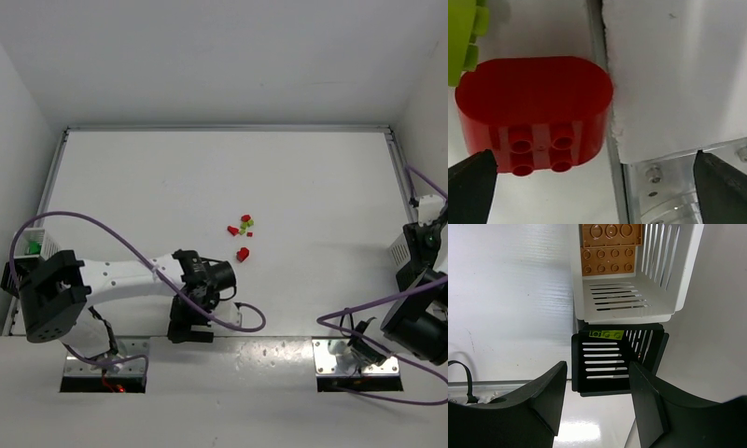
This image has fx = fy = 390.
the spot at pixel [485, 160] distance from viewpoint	5.6 in
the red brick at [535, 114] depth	5.9 in
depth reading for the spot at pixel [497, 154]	6.1 in
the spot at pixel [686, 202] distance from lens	10.3 in
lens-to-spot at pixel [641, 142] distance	8.7 in
